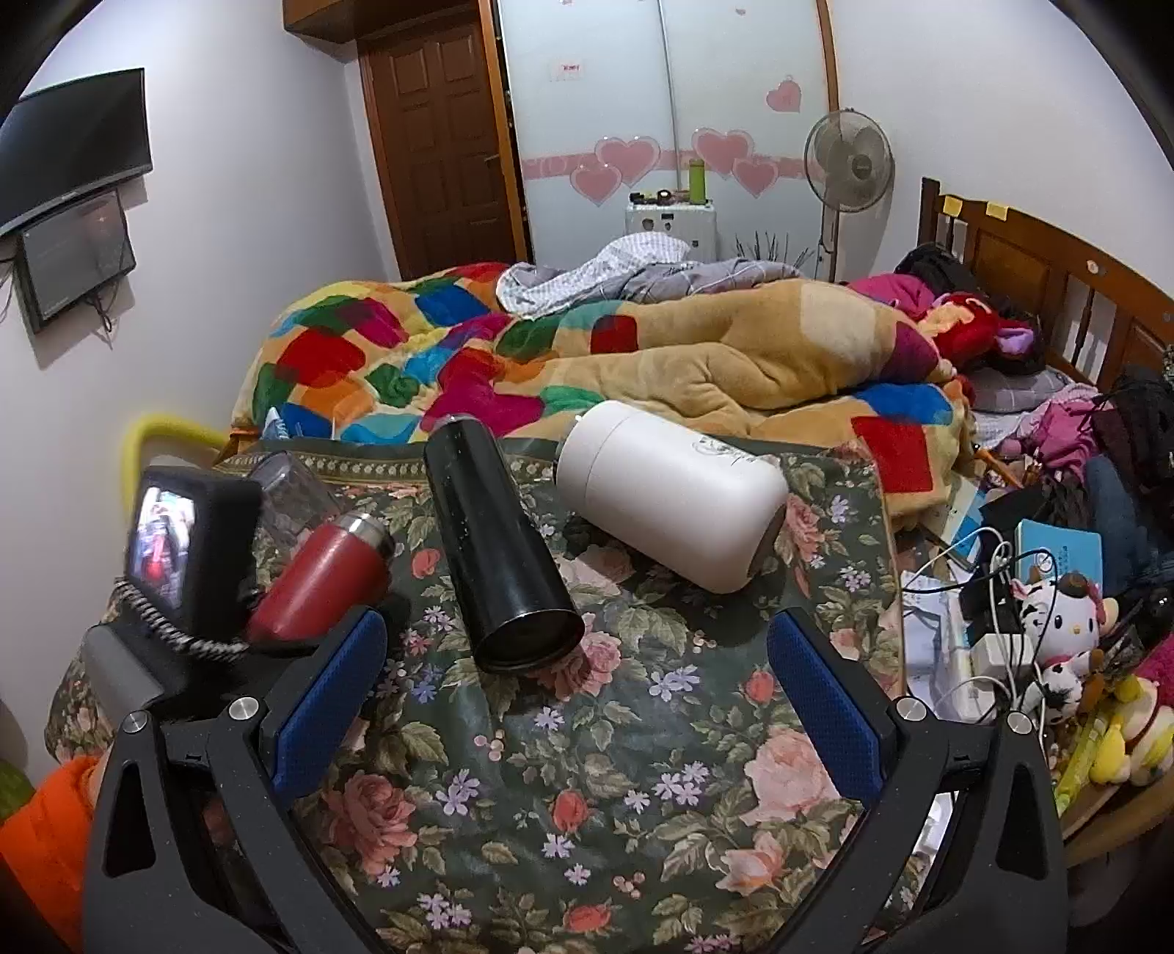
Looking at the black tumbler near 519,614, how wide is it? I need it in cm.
5.6 cm

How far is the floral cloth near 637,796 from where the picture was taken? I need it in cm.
18.8 cm

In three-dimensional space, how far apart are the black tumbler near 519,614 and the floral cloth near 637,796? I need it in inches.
4.5 in

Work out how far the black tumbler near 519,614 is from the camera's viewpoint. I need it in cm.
21.3 cm

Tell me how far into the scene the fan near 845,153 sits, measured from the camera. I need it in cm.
105.2 cm

